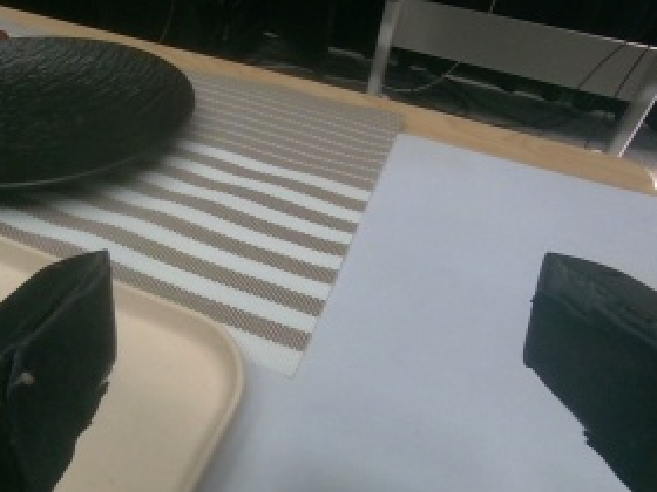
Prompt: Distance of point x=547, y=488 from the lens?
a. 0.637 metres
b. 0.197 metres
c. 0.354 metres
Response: b.

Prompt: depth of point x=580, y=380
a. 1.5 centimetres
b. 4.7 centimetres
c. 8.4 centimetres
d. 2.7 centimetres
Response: c.

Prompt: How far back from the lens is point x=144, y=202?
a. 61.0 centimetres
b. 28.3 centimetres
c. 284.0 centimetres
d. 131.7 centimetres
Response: b.

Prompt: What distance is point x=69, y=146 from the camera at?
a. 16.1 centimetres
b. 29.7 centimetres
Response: b.

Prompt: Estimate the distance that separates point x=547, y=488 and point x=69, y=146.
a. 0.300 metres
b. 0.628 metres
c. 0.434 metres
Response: a.

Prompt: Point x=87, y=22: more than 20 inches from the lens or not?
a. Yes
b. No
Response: a.

